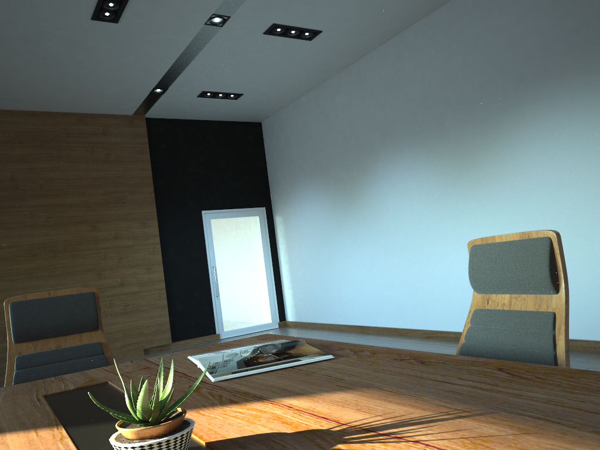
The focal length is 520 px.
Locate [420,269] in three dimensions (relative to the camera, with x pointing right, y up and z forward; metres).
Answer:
(1.48, -0.25, 6.36)

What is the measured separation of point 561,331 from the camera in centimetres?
159

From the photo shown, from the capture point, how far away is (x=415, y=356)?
153 cm

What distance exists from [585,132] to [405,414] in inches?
173

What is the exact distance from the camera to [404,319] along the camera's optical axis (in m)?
6.69

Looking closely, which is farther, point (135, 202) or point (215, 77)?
point (135, 202)

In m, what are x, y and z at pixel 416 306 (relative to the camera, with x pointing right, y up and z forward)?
(1.46, -0.71, 6.47)

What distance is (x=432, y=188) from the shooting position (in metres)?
6.08

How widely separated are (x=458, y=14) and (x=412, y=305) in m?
3.38

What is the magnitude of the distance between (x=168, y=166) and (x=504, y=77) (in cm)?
532

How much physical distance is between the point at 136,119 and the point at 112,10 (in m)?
3.26

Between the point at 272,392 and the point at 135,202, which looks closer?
the point at 272,392

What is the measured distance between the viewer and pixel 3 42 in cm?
530

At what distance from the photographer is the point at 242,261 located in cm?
900

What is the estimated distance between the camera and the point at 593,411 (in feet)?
2.93

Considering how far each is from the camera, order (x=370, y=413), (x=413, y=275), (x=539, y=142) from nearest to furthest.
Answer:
(x=370, y=413) → (x=539, y=142) → (x=413, y=275)

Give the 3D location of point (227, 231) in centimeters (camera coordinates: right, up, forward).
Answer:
(-125, 30, 890)

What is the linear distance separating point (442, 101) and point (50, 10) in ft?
13.4

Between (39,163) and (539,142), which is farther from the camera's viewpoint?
(39,163)

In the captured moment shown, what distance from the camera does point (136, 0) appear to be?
483 cm

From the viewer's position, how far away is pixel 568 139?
465 centimetres

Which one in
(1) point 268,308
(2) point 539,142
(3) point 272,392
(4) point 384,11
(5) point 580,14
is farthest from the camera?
(1) point 268,308

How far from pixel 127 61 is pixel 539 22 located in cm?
444
